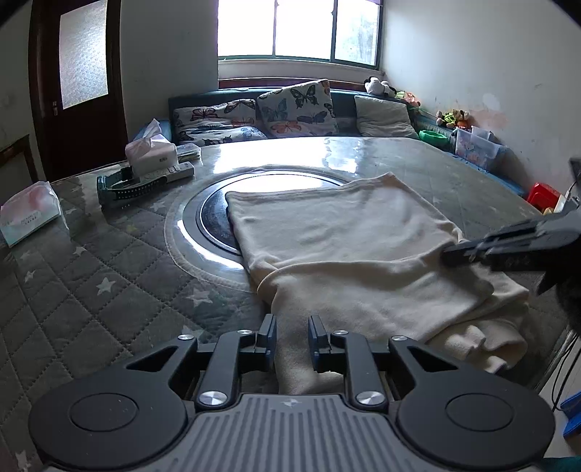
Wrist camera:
(1) How far is the spot at pixel (314, 104) from where the picture was taken in feet?
Solution: 6.2
(2) If I'm looking through this camera, how far away is the spot at pixel (301, 61) in feet?
Solution: 7.6
(3) What distance separates the spot at pixel (368, 121) from the camera in feet?
Solution: 6.9
(4) Find the real distance, not the image one, between the spot at pixel (229, 162) and the spot at pixel (321, 57). Measure in feet.
Solution: 9.5
(5) Could you estimate how far the spot at pixel (229, 162) is from the camera in feet?
Solution: 1.6
